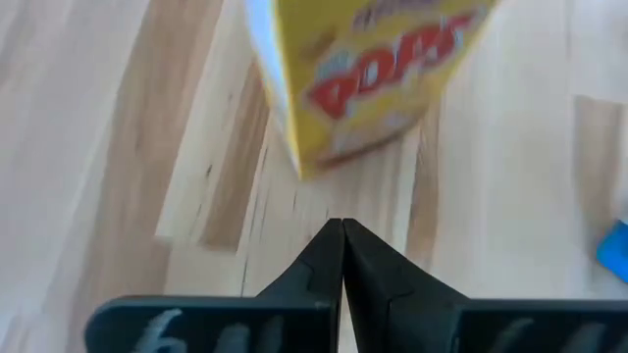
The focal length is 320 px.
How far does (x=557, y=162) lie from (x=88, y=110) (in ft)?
0.907

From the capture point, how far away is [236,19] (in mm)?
197

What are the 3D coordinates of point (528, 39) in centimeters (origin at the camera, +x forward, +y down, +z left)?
(20.6, -9.1, -13.9)

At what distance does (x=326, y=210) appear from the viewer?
175 mm

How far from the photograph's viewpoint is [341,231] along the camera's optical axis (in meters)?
0.093

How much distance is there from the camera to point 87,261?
163 mm

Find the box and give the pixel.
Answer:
(373, 68)

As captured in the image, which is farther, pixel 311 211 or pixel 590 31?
pixel 590 31

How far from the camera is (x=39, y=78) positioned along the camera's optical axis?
18.2 centimetres

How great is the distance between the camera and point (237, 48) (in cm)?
19.3

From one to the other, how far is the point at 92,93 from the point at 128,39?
0.128 feet

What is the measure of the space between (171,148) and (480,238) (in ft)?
0.591

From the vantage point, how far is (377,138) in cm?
17.1

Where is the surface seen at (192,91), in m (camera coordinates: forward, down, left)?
(0.186, -0.051, 0.072)

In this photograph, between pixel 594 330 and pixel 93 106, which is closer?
pixel 594 330

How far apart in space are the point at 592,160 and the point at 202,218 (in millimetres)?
231

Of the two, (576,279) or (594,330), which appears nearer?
(594,330)

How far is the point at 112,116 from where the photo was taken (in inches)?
7.07
